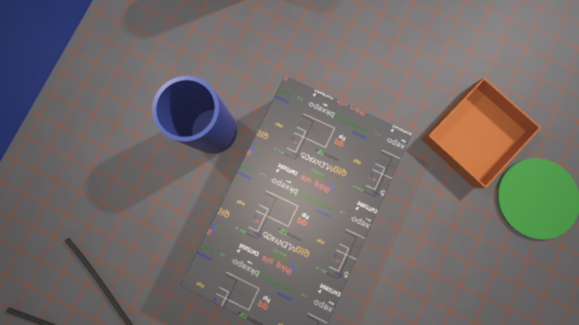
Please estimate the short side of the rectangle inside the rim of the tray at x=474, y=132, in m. 0.09
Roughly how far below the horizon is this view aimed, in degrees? 84
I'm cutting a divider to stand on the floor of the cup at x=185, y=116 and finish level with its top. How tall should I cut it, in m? 0.10
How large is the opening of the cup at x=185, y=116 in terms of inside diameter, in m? 0.06
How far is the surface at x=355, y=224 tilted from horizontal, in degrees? 0
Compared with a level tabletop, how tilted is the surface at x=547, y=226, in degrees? 0
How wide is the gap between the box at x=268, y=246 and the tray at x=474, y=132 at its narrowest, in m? 0.04
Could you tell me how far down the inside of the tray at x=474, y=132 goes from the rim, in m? 0.02
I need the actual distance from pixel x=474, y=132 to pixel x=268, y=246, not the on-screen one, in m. 0.30
